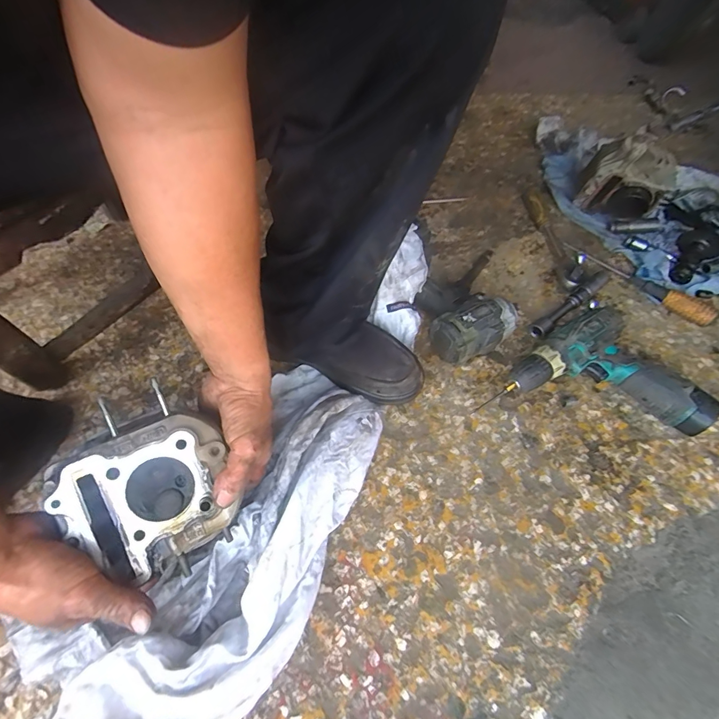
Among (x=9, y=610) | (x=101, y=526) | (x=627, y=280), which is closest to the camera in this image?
(x=9, y=610)

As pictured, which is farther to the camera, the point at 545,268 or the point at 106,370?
the point at 545,268

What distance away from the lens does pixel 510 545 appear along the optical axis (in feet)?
1.423

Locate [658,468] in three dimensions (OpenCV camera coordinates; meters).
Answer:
(0.360, 0.131, 0.483)

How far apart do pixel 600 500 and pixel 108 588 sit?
1.609 ft

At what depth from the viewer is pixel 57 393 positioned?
0.527 m

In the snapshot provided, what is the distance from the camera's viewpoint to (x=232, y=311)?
0.318 metres

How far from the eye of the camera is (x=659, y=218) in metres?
0.725

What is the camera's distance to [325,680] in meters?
0.369

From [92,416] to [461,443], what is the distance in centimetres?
46.7

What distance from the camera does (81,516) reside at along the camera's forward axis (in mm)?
317

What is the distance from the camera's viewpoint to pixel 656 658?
38.3cm

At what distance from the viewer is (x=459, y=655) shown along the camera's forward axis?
0.379 m

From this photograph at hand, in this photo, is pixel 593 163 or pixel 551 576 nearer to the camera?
pixel 551 576

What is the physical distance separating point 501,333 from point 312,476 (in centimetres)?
30.3

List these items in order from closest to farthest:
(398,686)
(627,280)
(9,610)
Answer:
1. (9,610)
2. (398,686)
3. (627,280)

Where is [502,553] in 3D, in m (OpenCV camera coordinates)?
(0.153, 0.207, 0.429)

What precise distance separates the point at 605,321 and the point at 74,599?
0.631 m

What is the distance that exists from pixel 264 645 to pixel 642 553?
396mm

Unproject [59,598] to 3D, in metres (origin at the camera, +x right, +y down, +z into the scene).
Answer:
(-0.209, 0.166, 0.280)

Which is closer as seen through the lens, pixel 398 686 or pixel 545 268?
pixel 398 686

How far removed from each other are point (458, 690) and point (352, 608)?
0.381ft

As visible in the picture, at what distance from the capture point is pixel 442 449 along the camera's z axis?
0.494 meters
